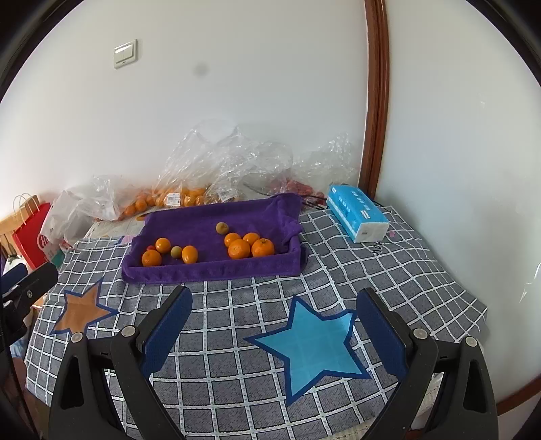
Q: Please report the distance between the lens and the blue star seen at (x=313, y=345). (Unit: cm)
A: 25.0 cm
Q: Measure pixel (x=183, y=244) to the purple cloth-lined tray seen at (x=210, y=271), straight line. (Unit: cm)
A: 12.4 cm
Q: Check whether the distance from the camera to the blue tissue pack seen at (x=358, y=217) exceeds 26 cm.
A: yes
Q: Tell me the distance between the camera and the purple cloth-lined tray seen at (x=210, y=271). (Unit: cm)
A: 33.9 cm
